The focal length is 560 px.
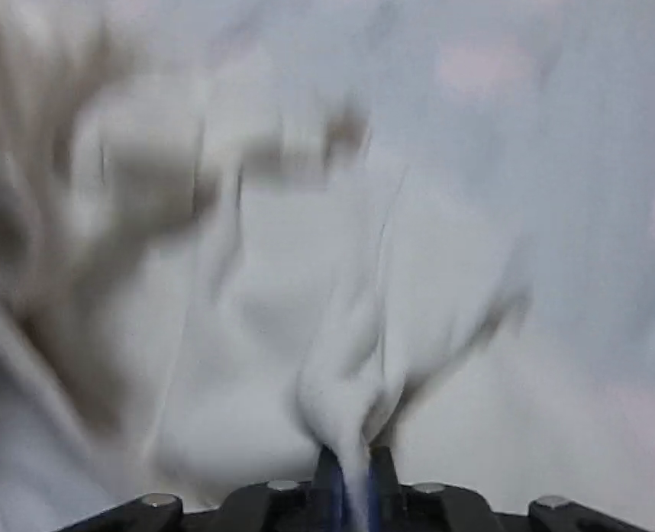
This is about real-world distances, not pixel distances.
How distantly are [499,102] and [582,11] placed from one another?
6.03 inches

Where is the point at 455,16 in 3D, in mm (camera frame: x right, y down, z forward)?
(94, -191, 397)

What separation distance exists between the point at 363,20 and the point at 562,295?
261 mm

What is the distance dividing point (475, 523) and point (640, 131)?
0.319m

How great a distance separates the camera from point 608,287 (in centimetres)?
25.6

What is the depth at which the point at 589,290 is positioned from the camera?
0.256 metres

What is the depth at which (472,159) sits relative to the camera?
311 mm

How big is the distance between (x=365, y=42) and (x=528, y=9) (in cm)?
13.8

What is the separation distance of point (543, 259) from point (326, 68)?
19.8 cm

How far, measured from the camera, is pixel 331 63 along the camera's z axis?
0.374 metres

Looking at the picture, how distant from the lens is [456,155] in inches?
12.35

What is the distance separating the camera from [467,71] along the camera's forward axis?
0.357 metres

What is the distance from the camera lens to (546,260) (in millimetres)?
267

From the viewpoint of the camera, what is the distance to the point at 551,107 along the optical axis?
33.1 cm

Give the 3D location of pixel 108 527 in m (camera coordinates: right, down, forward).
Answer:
(-0.034, 0.039, 0.076)

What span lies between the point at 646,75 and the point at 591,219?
0.156 meters

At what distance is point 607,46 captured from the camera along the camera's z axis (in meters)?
0.367

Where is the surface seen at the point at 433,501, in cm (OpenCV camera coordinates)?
(1.8, 4.1, 9.2)
